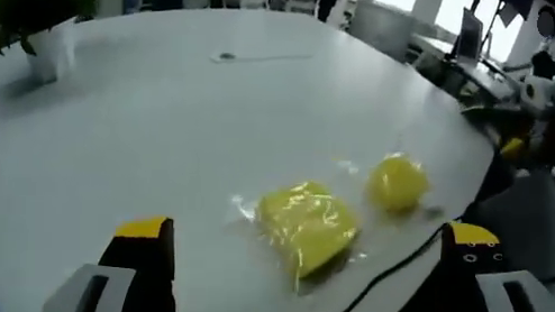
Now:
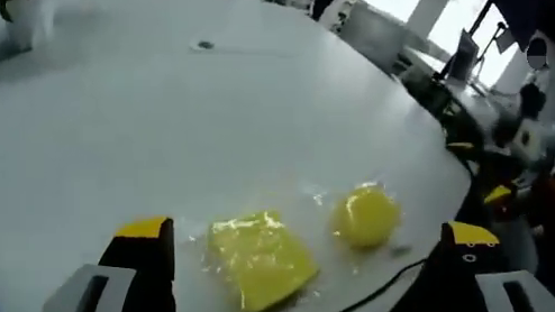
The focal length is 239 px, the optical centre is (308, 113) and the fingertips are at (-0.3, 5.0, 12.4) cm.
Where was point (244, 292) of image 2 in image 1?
[301, 250]
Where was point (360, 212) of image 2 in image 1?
[391, 178]
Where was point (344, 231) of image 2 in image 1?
[379, 197]
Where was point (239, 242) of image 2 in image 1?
[290, 210]
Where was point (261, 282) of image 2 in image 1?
[314, 240]
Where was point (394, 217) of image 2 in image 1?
[423, 183]
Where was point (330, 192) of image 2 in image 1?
[362, 167]
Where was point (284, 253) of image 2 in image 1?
[331, 215]
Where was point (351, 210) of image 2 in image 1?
[383, 176]
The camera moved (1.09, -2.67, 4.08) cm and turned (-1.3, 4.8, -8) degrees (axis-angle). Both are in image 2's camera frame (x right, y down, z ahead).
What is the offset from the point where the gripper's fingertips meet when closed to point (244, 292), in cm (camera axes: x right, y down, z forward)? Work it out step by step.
In image 1: (301, 250)
Lens distortion: too large to triangulate
Depth by eye ≈ 14.3 cm
Right of the camera ≈ -5.0 cm
Down from the camera ≈ 14.1 cm
From the fingertips = (right, down, depth) - fingertips = (-5.0, 14.1, 14.3) - (-0.3, 5.0, 12.4) = (-4.7, 9.1, 1.9) cm
Is that point where the fingertips would close? no
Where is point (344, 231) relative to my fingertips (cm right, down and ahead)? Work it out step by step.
In image 1: (379, 197)
Lens distortion: too large to triangulate
Depth by eye ≈ 25.2 cm
Right of the camera ≈ 4.2 cm
Down from the camera ≈ 13.9 cm
From the fingertips = (right, down, depth) - fingertips = (4.2, 13.9, 25.2) - (-0.3, 5.0, 12.4) = (4.5, 8.9, 12.8) cm
Is that point where the fingertips would close? no
